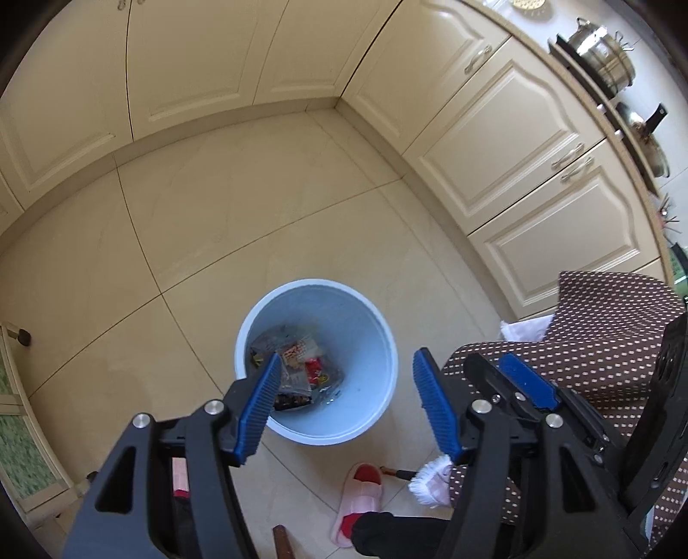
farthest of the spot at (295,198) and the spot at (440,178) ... The spot at (440,178).
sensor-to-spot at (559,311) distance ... 392 mm.
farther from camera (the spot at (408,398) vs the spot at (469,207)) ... The spot at (469,207).
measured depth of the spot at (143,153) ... 564 mm.
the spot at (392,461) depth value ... 595 mm.
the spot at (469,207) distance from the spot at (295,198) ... 607 mm.
